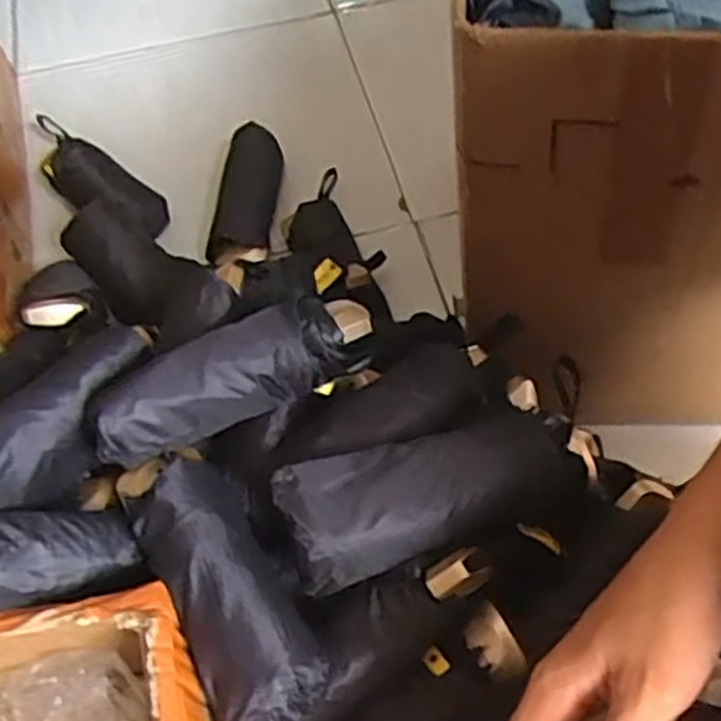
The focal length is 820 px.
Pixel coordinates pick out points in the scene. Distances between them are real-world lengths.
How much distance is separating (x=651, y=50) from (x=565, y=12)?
8.3cm

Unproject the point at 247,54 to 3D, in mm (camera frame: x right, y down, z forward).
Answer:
(-128, -355, 1051)

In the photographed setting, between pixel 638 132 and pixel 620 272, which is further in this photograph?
pixel 620 272

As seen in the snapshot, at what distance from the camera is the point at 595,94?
1.454ft

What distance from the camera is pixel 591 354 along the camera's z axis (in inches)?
23.83

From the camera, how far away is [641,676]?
0.883 ft

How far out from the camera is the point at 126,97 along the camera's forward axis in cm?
98.8

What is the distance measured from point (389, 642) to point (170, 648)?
111 mm

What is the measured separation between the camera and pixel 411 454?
42.6 centimetres

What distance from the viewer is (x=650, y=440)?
0.66m

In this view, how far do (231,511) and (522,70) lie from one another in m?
0.28

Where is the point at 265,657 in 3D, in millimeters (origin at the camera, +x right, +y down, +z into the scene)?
(-47, 146, 393)

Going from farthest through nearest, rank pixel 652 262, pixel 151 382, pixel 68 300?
1. pixel 68 300
2. pixel 652 262
3. pixel 151 382

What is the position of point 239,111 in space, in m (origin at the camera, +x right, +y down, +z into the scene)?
(-0.136, -0.281, 1.017)

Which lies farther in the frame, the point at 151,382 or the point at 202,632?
the point at 151,382

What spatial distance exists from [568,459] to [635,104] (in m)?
0.19

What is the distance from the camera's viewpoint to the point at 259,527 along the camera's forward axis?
50.0cm

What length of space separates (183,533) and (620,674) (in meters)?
0.24

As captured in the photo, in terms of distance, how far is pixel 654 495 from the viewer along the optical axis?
428 millimetres

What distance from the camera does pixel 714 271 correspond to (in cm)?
51.7

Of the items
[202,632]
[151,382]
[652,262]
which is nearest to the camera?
[202,632]

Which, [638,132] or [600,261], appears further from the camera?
[600,261]

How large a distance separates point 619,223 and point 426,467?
0.20m
